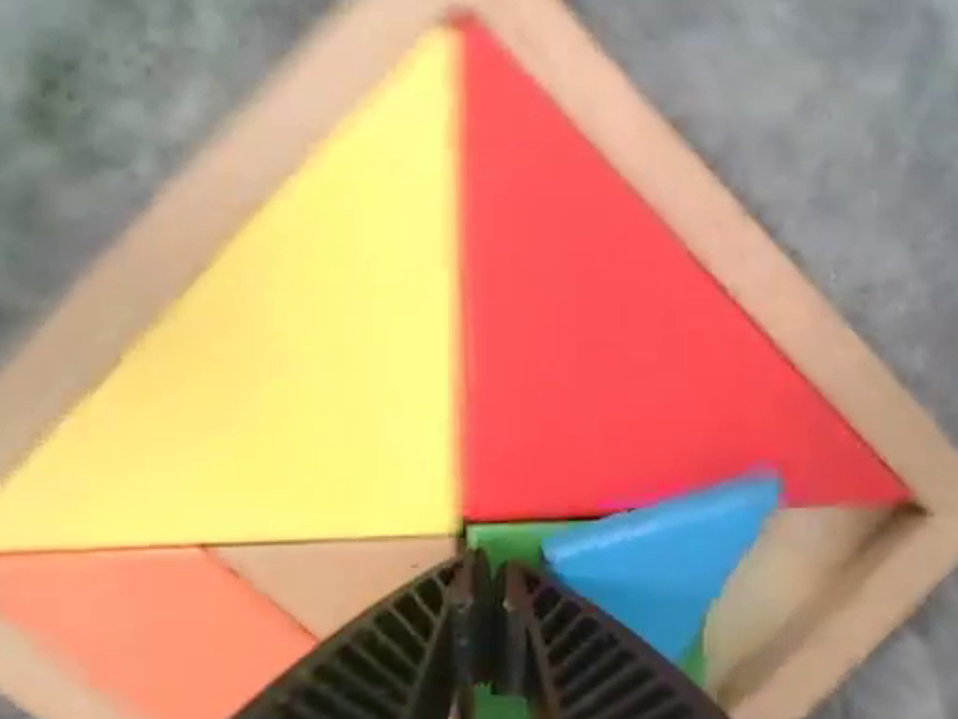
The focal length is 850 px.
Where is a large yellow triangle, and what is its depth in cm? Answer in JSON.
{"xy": [294, 393], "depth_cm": 12.3}
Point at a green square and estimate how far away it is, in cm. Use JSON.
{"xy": [503, 546], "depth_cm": 12.9}
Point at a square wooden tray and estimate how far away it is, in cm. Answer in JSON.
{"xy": [947, 505], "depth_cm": 13.6}
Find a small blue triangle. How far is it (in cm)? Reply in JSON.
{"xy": [662, 549], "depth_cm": 12.8}
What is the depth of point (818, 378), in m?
0.13
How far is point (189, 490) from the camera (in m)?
0.12
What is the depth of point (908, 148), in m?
0.13
